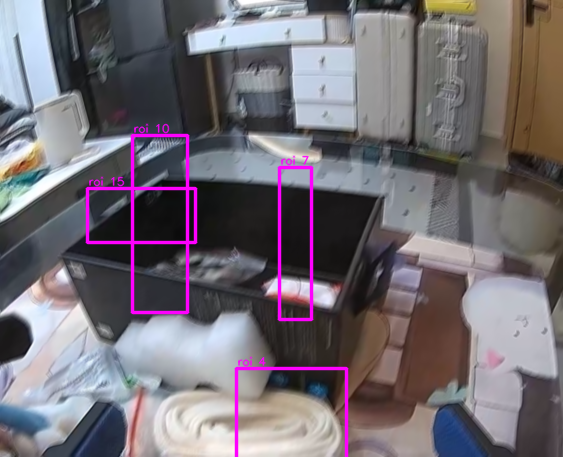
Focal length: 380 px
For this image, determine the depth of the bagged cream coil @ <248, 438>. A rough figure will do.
5 inches
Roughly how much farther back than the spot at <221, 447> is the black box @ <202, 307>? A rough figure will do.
2 inches
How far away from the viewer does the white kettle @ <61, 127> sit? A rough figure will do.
40 inches
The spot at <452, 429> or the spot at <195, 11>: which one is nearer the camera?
The spot at <452, 429>
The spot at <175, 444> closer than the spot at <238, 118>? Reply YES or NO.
YES
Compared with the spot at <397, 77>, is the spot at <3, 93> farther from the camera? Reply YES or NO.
YES
